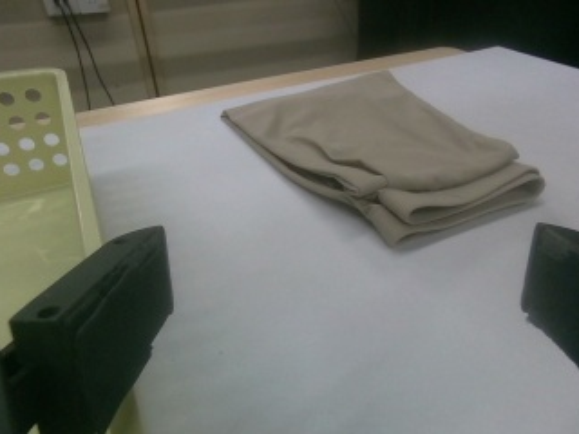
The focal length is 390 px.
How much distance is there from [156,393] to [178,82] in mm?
1485

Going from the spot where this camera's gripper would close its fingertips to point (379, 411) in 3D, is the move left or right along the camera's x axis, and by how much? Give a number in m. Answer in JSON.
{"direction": "right", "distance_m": 0.023}

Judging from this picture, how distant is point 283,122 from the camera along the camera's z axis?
0.364 metres

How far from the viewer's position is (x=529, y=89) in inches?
18.21

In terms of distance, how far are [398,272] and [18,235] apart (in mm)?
237

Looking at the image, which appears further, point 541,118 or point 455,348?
point 541,118

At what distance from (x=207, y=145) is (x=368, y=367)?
0.246m

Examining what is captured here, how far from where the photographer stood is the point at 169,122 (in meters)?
0.394

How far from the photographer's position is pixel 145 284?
0.269ft

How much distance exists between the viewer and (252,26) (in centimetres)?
151.6

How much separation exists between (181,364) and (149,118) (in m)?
0.290

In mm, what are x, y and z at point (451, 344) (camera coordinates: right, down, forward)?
(80, 63, 189)

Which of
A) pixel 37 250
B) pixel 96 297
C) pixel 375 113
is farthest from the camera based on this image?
pixel 375 113

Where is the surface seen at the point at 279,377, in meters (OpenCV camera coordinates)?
(-0.004, 0.072, 0.178)

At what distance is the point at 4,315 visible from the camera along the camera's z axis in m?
0.204

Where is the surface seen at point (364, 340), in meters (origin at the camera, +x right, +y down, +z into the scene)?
(0.037, 0.061, 0.192)

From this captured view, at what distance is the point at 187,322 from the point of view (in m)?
0.202

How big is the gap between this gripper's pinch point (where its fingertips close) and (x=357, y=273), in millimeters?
119

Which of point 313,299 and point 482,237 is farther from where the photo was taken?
point 482,237

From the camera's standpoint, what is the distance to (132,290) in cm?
7.7

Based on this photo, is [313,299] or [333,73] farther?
[333,73]

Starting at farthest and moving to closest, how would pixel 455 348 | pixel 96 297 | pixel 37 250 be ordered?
1. pixel 37 250
2. pixel 455 348
3. pixel 96 297

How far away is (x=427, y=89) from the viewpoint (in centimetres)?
46.3

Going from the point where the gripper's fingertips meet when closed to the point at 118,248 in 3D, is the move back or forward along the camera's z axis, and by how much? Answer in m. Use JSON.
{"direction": "back", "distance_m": 0.029}

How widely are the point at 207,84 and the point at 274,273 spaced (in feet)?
4.802

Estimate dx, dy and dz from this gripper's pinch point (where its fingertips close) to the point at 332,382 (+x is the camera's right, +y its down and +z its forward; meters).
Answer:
(0.004, 0.067, 0.062)

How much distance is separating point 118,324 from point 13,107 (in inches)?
10.15
